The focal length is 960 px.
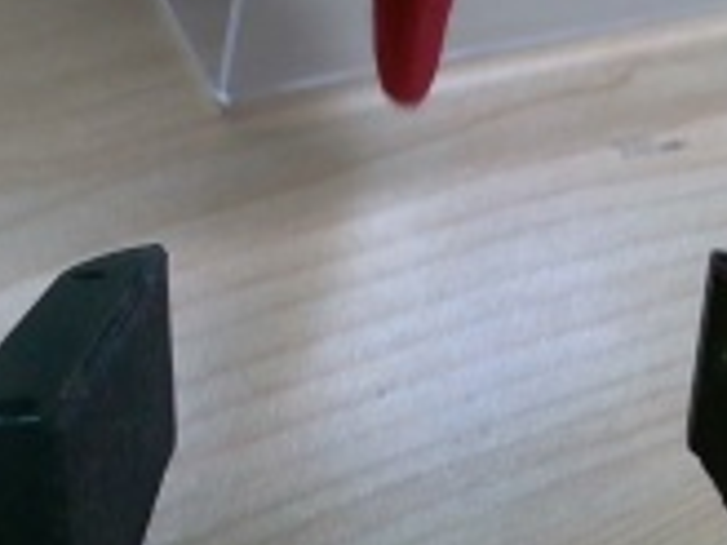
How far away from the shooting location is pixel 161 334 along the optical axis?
96 millimetres

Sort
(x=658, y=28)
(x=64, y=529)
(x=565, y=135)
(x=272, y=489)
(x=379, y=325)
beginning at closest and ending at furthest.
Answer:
(x=64, y=529)
(x=272, y=489)
(x=379, y=325)
(x=565, y=135)
(x=658, y=28)

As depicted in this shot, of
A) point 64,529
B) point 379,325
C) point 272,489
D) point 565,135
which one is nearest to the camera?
point 64,529

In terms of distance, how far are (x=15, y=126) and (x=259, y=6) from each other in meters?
0.05

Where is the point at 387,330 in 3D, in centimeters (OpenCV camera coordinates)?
(0.4, 1.0, 16.6)

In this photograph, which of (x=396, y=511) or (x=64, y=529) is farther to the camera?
(x=396, y=511)

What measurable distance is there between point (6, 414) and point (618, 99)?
0.18m

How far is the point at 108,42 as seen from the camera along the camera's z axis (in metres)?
0.19

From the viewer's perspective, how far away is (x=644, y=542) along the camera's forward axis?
0.508 ft

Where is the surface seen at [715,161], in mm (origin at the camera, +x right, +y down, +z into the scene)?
(77, -24, 212)

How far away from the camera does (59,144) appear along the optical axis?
17.1 cm

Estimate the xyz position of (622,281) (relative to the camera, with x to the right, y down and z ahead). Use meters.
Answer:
(0.050, 0.002, 0.186)

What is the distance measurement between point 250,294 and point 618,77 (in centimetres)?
10.8

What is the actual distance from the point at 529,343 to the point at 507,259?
18 millimetres

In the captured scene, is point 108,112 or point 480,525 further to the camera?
point 108,112

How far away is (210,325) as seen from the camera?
0.16 meters

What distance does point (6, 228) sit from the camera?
0.518 ft

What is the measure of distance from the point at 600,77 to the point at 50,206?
126 millimetres

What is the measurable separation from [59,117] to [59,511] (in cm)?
11.9

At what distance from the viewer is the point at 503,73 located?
0.21 meters

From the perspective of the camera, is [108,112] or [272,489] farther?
[108,112]

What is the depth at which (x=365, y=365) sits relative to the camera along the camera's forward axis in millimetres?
161

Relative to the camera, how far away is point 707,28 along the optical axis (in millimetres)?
239
